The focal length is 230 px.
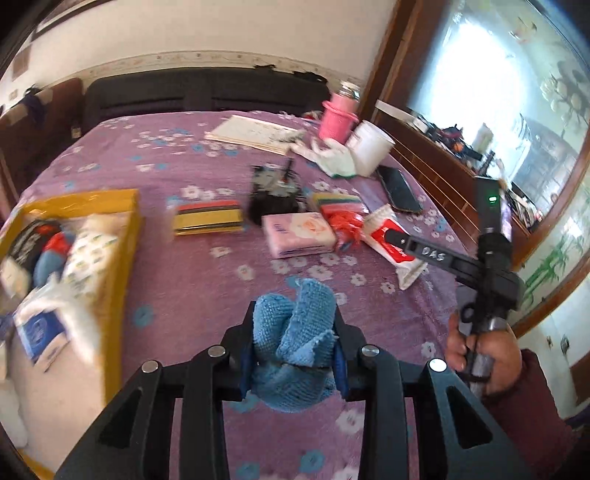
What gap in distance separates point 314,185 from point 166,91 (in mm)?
1358

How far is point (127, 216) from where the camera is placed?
7.32 inches

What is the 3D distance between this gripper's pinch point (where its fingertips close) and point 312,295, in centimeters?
3.4

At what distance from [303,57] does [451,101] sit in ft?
3.559

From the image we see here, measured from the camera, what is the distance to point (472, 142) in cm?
84.1

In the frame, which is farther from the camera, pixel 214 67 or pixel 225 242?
pixel 214 67

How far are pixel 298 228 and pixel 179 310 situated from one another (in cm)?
15.6

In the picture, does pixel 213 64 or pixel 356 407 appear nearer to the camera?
pixel 356 407

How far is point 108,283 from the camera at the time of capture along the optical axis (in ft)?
0.444

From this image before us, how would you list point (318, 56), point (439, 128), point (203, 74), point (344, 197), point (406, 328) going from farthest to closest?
point (318, 56)
point (203, 74)
point (439, 128)
point (344, 197)
point (406, 328)

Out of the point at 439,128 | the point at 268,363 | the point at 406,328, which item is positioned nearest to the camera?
the point at 268,363

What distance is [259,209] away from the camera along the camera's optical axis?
27.2cm

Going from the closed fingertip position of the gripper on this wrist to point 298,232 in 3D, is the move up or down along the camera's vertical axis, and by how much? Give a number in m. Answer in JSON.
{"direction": "up", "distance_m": 0.054}

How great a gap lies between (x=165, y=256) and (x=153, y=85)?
4.856ft

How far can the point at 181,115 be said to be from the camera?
1.693ft

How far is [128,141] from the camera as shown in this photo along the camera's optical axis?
0.373 metres

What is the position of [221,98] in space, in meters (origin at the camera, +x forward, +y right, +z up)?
(1.153, -0.461, 0.952)

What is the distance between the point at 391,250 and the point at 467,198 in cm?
80.6

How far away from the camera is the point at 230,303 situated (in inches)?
8.01

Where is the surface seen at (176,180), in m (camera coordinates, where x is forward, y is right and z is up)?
(0.302, -0.179, 0.104)

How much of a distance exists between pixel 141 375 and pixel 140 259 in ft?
0.624

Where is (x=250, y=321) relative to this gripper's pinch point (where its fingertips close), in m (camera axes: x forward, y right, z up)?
(-0.035, -0.019, 0.003)

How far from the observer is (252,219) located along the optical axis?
0.287 meters

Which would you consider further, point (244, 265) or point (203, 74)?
point (203, 74)

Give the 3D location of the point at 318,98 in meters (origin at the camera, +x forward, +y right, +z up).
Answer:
(1.350, 0.172, 1.067)

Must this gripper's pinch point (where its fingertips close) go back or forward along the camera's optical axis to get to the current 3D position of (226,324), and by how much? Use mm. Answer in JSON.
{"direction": "forward", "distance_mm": 57}

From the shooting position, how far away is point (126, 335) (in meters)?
0.148
